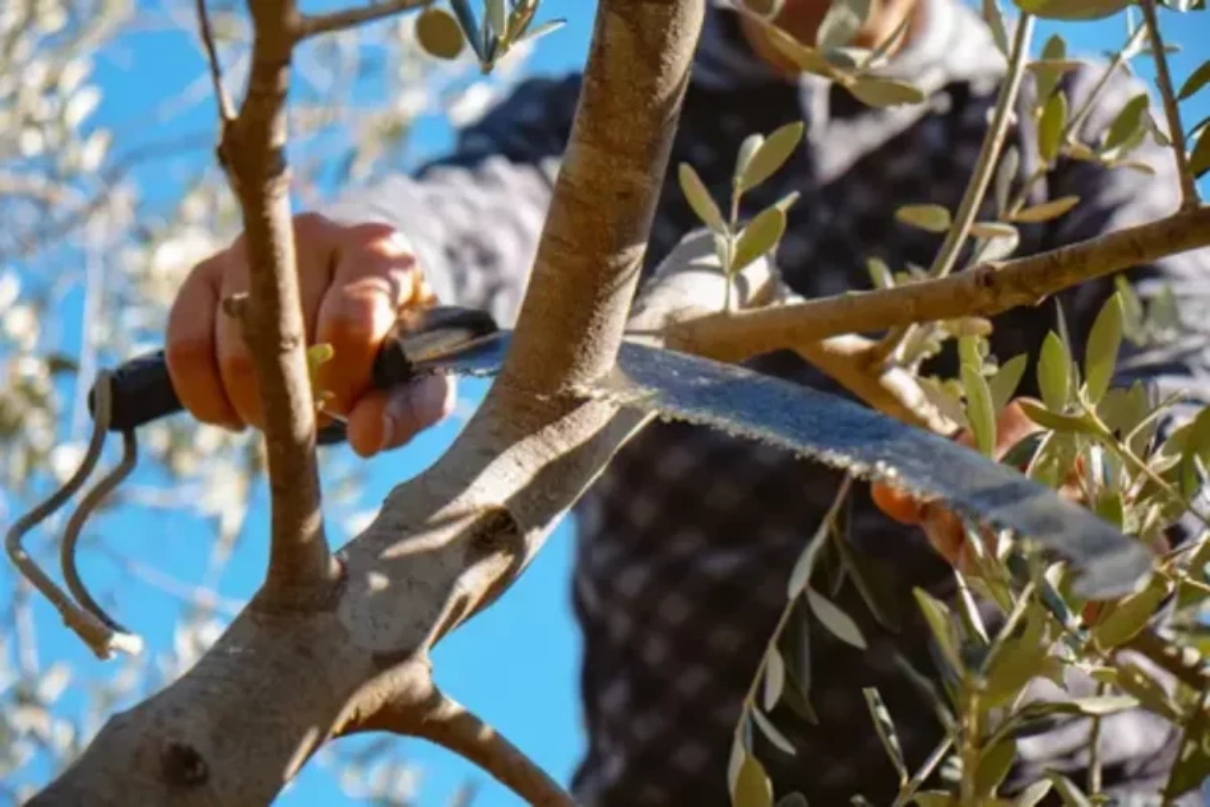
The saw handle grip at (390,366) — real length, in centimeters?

17.2 cm

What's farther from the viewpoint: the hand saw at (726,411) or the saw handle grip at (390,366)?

The saw handle grip

